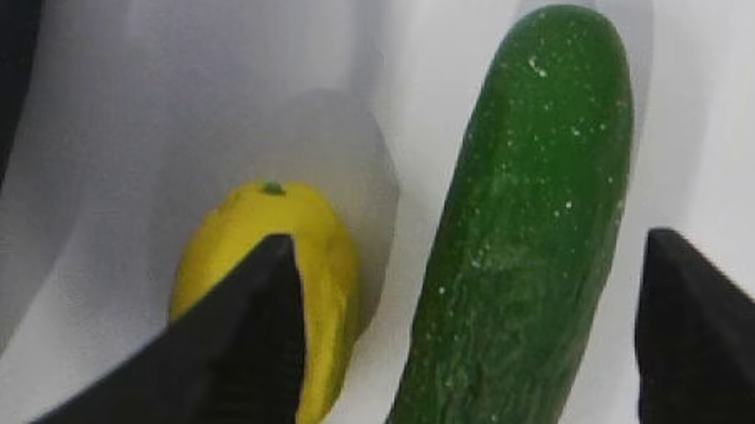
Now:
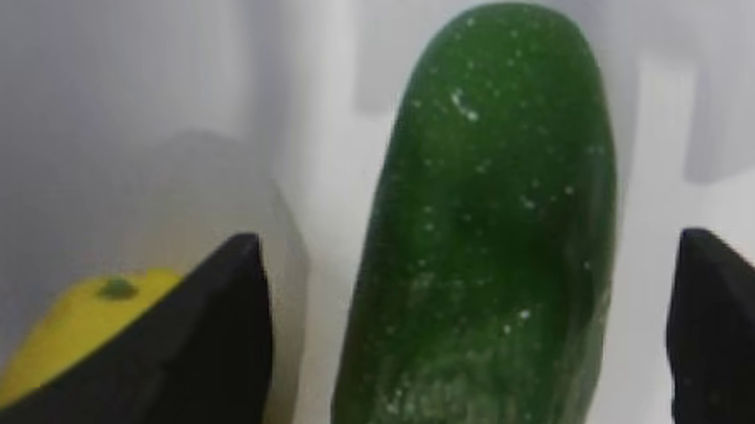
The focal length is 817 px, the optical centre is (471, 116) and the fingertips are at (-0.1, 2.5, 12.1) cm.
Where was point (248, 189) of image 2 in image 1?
[356, 129]
